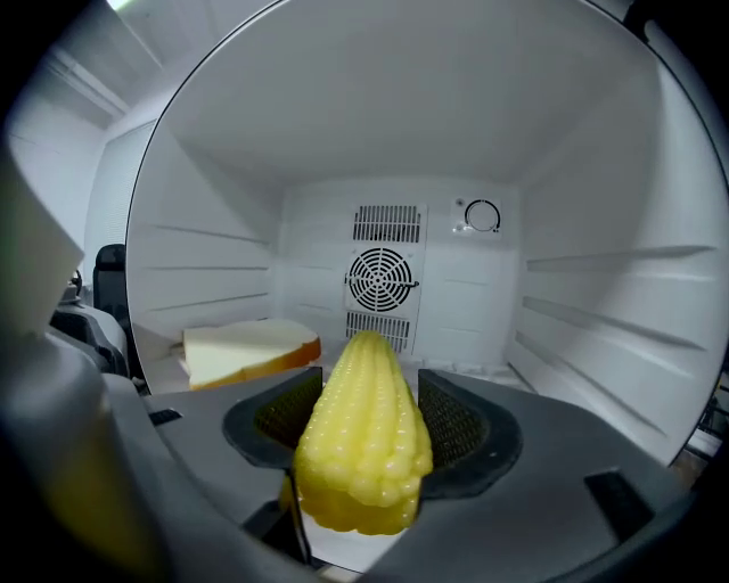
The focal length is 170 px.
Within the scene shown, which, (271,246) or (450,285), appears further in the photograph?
(271,246)

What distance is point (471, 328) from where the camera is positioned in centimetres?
18.3

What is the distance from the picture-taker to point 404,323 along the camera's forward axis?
207mm

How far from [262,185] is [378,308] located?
0.769ft

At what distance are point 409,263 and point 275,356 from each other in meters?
0.17

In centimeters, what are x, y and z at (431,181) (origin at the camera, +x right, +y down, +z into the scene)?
(7.8, -12.8, 18.1)

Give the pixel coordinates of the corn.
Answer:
(362, 450)

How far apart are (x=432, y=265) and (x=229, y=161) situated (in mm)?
269

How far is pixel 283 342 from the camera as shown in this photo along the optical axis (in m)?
0.15

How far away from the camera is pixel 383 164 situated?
169 mm

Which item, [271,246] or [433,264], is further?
[271,246]

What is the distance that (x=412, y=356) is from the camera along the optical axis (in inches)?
8.11

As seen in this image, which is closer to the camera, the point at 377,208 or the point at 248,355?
the point at 248,355

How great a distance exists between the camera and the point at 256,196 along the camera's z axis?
7.77 inches

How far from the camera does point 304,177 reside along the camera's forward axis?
0.21 metres

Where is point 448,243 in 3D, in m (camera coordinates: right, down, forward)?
(0.096, -0.052, 0.187)

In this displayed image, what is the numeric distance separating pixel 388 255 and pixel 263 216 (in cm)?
18.8

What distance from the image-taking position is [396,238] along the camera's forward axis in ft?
0.67
